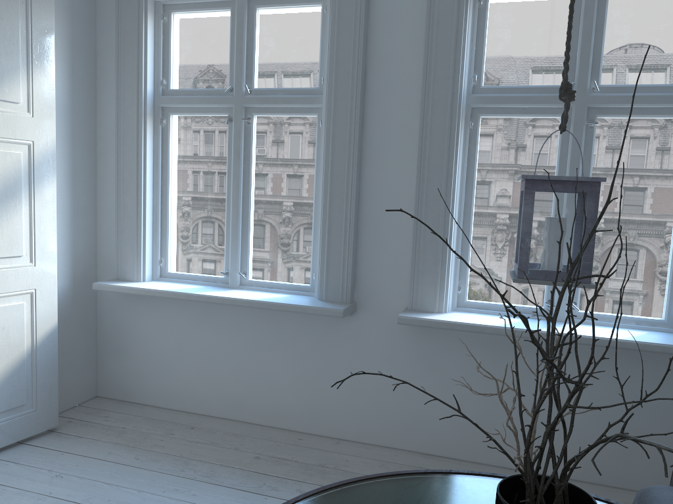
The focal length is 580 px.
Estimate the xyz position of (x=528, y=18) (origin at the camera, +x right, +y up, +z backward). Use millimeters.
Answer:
(898, 1141, -2721)

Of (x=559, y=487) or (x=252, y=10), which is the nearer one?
(x=559, y=487)

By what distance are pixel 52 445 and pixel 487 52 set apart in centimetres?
287

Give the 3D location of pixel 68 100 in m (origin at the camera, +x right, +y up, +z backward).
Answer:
(-1.46, 0.89, -3.17)

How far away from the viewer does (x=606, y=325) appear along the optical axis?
2.70 metres

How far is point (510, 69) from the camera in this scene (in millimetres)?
2766

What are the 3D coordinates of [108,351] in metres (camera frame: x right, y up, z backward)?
(-1.38, -0.54, -3.53)

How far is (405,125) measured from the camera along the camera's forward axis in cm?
286

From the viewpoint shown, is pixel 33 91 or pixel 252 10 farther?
pixel 252 10

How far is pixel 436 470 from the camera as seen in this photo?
1.73 meters

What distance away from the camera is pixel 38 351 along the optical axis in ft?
9.59

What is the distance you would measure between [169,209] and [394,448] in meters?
1.84

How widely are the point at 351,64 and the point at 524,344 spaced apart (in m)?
1.60

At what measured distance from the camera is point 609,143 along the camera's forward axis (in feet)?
8.76

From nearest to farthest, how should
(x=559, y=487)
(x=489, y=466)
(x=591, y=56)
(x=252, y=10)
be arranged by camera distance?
(x=559, y=487) → (x=591, y=56) → (x=489, y=466) → (x=252, y=10)

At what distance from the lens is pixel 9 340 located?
278 centimetres

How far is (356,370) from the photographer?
3.06 meters

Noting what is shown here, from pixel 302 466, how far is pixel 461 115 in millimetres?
1833

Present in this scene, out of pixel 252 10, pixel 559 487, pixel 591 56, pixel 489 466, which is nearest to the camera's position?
pixel 559 487

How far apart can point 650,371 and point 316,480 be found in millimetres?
1597

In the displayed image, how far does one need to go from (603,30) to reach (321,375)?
215 cm

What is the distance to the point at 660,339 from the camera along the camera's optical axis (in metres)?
2.48

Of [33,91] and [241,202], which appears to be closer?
[33,91]
